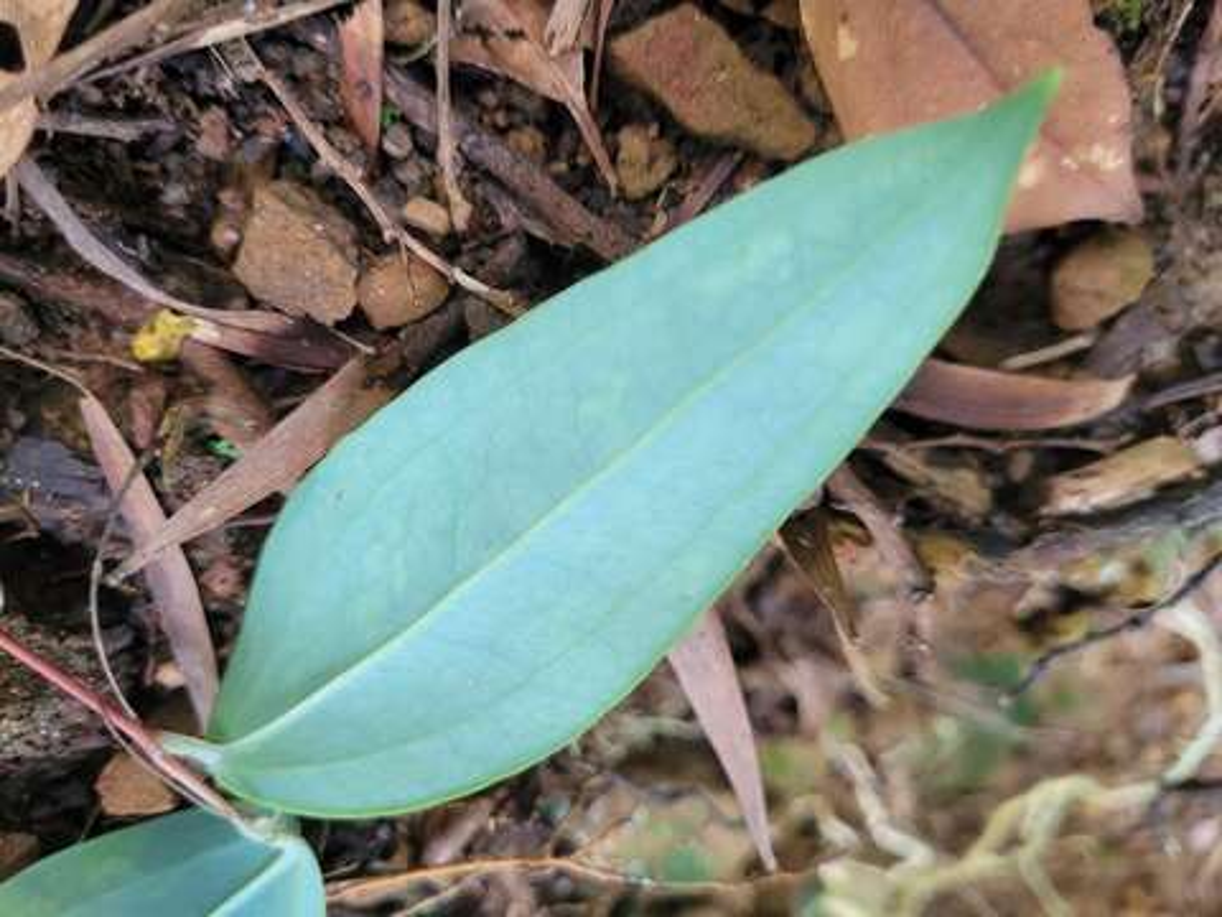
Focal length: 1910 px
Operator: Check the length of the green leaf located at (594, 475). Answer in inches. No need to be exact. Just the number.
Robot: 4
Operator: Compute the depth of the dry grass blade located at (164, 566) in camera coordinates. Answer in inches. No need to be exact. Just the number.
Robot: 9
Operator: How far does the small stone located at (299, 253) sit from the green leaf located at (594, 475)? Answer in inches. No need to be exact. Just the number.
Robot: 2
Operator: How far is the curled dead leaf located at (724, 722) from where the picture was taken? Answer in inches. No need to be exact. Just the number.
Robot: 9
